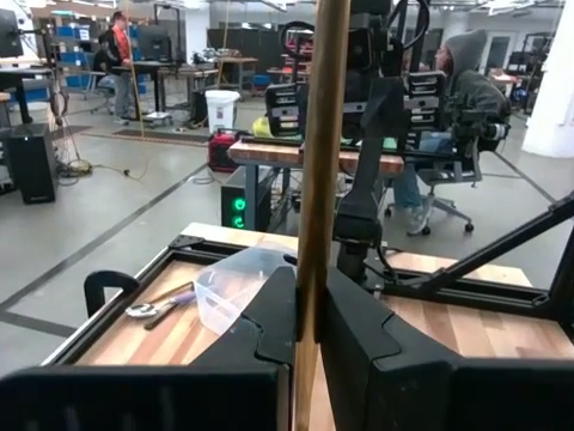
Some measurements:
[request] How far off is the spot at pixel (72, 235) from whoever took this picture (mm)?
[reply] 2738
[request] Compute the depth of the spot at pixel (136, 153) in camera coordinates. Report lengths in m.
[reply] 4.708
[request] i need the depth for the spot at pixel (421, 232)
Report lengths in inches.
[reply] 110.9
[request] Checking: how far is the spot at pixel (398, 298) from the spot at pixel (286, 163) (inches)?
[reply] 44.2
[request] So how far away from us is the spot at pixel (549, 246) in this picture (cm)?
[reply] 275.2
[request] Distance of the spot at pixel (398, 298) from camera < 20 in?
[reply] no
